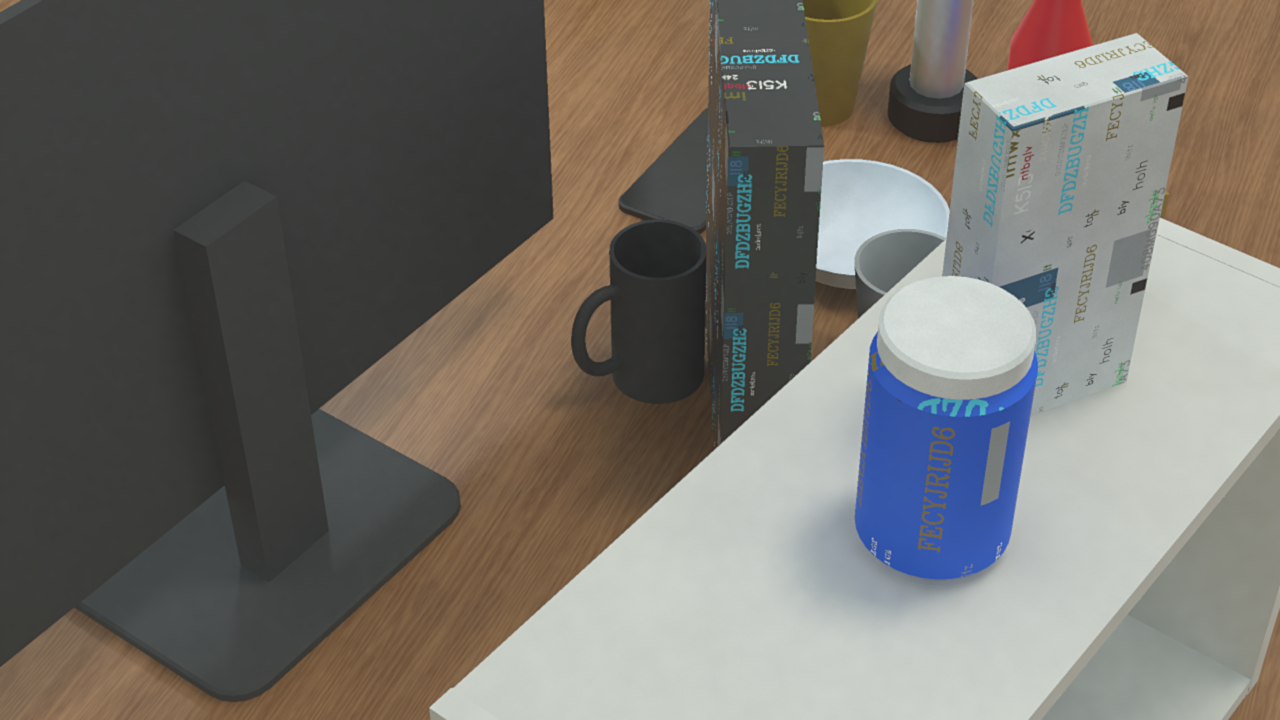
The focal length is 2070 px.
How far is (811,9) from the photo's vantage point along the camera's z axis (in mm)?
1675

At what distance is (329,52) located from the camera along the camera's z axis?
118.2cm

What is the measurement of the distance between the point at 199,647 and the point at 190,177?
1.004 feet

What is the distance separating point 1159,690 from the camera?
4.021 ft

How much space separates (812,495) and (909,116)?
0.751m

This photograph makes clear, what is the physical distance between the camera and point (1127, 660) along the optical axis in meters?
1.243

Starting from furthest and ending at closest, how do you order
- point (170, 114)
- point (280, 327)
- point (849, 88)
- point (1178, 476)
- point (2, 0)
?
point (2, 0) → point (849, 88) → point (280, 327) → point (170, 114) → point (1178, 476)

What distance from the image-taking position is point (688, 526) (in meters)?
0.940

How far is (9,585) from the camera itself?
3.735ft

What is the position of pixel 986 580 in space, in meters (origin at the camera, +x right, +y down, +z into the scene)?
(0.153, 0.097, 0.914)

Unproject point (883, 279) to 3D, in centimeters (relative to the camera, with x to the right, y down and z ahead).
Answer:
(16.8, -5.6, 143.2)

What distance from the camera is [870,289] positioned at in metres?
1.370

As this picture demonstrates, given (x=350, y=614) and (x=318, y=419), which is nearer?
(x=350, y=614)

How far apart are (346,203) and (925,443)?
1.680 feet

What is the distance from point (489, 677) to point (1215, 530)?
501 millimetres

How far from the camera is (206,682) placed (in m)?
1.240
